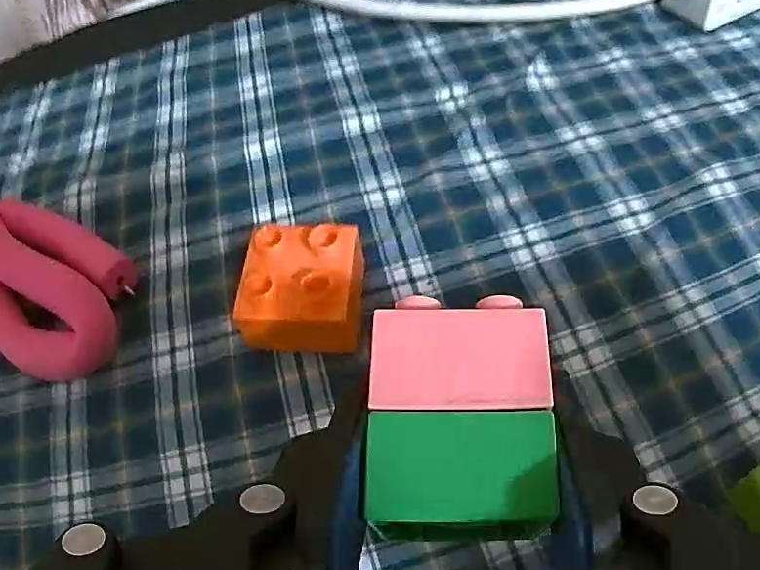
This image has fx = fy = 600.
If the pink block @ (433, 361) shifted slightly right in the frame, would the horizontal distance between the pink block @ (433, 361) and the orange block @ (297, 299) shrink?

No

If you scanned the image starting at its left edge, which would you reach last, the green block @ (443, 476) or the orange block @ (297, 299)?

The green block

